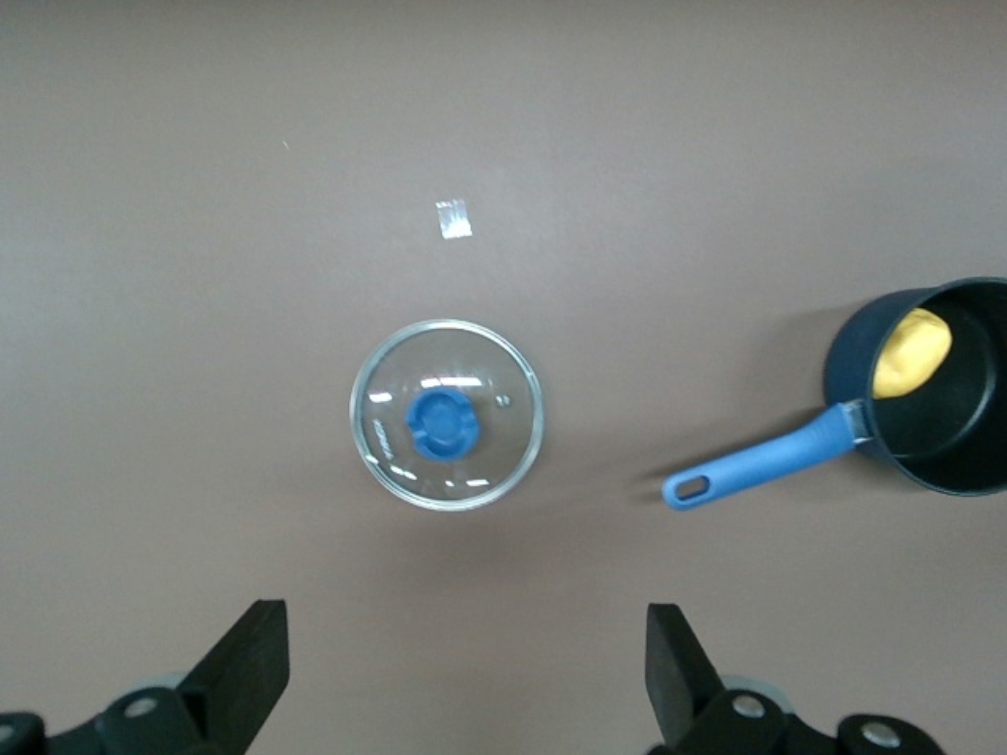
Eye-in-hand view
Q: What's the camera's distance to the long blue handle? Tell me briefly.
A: 0.46 m or so.
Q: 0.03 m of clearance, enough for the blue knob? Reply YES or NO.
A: NO
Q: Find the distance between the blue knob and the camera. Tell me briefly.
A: Roughly 0.49 m.
